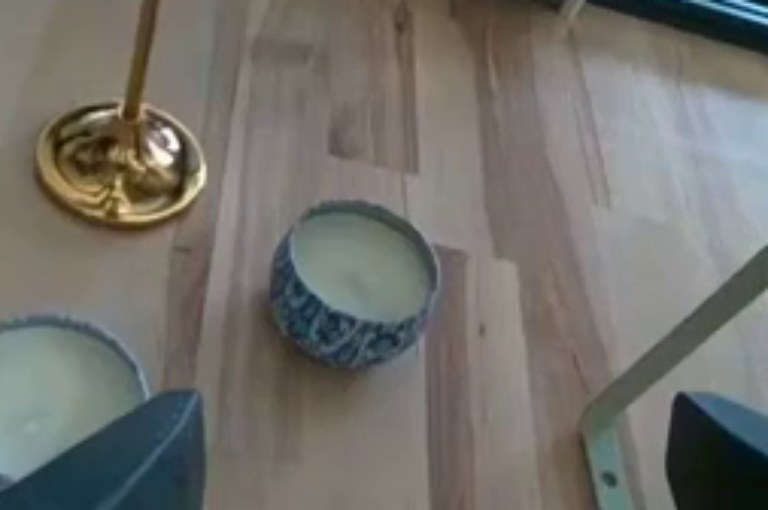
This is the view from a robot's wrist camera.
Quick check: is the round patterned cup near (353,274) less than 0.08 m wide? Yes or no?
yes

Taking the round patterned cup near (353,274) as the fixed target, in which direction, right or left, must the tall shiny gold candlestick holder near (116,156) travel within the frame?
right

Direction check: does moving the low round cup near (347,338) to the tall shiny gold candlestick holder near (116,156) mean going left or right in the image?
left

Judging by the image, which way, down or up, should the low round cup near (347,338) go to reach the tall shiny gold candlestick holder near (116,156)?
up

Would the robot find the low round cup near (347,338) too wide for its fingers, which open to 0.1 m? Yes or no?
no

